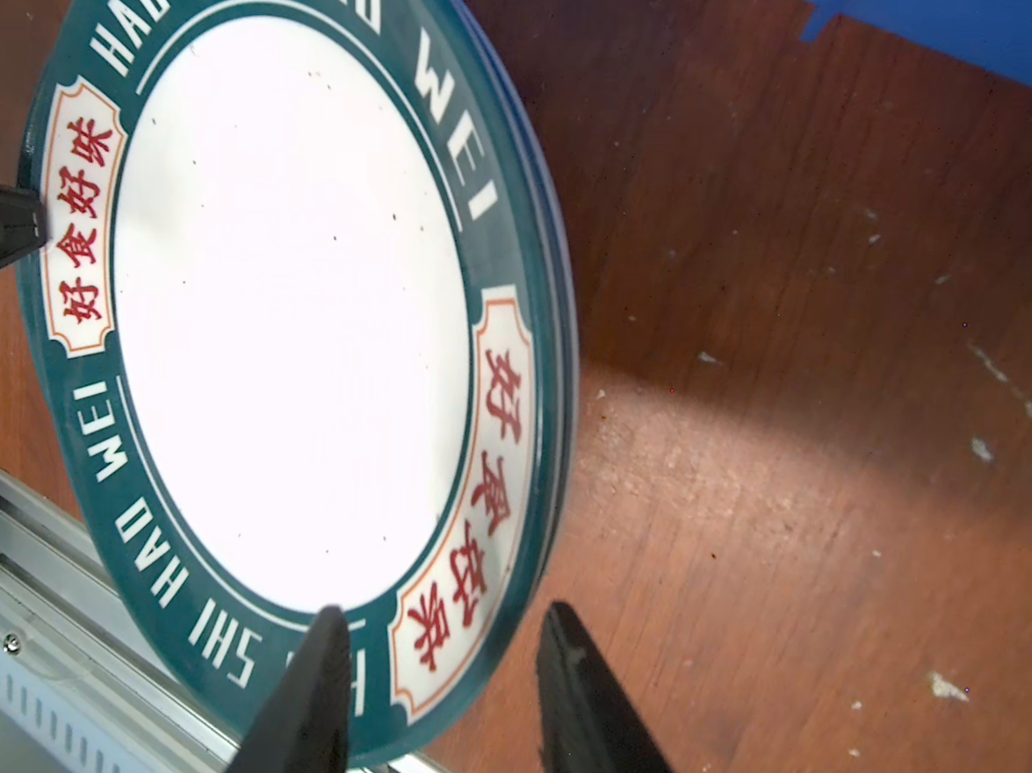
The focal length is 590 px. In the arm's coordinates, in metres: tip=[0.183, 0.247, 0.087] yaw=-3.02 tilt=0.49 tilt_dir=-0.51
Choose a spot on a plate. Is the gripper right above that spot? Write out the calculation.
Plate: at (299, 311)
Going straight down, the gripper lands at: (469, 582)
Gap right in the image ≈ -0.061 m
Gap up in the image ≈ 0.036 m
Image right, in the arm's axes = (cos(yaw), sin(yaw)) = (cos(-3.02), sin(-3.02)) = (-0.993, -0.121)
Image up, in the arm's axes = (-sin(yaw), cos(yaw)) = (0.121, -0.993)
Move = gap right × image right + gap up × image up = -0.061 × (-0.993, -0.121) + 0.036 × (0.121, -0.993) = (0.065, -0.028) m
Target = tip + move = (0.183, 0.247) + (0.065, -0.028) = (0.248, 0.219) m
Distance to move = √(0.065² + (-0.028)²) = 0.071 m
Lined up (within 0.02 m)? 0.071 ≥ 0.02, so no
